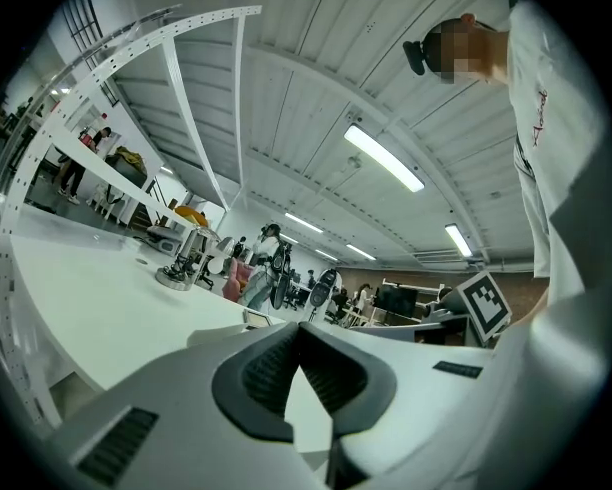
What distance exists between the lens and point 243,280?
7.239ft

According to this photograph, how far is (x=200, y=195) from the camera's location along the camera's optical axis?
5.355 ft

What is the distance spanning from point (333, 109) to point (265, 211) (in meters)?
3.825

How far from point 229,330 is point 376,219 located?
3690 millimetres

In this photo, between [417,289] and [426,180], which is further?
[417,289]

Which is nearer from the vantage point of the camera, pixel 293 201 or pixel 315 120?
pixel 315 120

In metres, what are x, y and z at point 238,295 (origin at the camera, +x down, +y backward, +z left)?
(0.672, -1.829, 0.887)

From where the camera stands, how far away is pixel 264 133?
2.154 m

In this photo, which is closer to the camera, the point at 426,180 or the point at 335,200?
the point at 426,180

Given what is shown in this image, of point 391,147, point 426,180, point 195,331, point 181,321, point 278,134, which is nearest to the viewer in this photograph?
point 195,331

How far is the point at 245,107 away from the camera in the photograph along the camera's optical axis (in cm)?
166.4

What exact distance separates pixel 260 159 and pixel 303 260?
3.124 m

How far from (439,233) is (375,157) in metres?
2.620

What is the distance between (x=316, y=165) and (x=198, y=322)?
110.06 inches

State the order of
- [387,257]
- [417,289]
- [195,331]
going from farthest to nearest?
[387,257], [417,289], [195,331]

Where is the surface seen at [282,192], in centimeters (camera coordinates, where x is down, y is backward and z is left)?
(-139.6, -383.6, 61.6)

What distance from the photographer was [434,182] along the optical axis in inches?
62.39

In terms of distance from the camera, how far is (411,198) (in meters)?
2.306

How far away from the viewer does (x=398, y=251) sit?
14.209 ft

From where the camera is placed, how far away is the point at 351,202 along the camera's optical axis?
316.6 cm

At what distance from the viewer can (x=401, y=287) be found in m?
4.061

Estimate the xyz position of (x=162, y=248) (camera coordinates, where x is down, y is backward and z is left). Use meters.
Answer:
(0.037, -1.127, 1.400)

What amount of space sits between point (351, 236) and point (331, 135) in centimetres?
336.3
